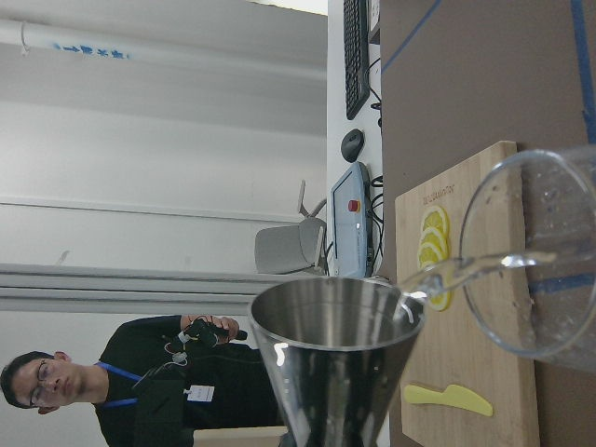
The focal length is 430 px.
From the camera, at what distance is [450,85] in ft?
1.786

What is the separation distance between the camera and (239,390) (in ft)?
5.161

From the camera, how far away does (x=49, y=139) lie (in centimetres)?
243.9

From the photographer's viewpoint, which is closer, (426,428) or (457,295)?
(457,295)

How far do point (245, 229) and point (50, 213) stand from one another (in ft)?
3.519

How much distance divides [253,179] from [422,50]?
82.10 inches

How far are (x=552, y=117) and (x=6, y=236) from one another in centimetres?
265.7

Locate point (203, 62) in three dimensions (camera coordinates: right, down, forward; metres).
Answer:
(-0.518, -0.891, 2.367)

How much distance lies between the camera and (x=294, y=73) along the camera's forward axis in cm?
247.1

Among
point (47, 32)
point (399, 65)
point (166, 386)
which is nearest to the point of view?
point (399, 65)

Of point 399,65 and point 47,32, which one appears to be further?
point 47,32

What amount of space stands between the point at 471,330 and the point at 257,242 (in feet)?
6.237

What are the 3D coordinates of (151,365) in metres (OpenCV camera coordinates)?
(-0.547, 0.520, 1.612)

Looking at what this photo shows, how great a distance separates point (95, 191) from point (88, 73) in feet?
2.334

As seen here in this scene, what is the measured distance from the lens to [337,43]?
55.21 inches

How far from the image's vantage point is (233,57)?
238.3 cm

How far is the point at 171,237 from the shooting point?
2501 millimetres

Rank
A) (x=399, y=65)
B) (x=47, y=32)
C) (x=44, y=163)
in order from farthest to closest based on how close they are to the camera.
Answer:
(x=44, y=163), (x=47, y=32), (x=399, y=65)

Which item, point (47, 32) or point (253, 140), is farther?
point (253, 140)

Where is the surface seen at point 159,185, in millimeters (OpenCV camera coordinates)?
(-809, -234, 2531)

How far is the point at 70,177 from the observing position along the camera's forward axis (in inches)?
95.75

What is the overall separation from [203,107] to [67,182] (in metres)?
0.892

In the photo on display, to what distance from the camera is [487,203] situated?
0.155m
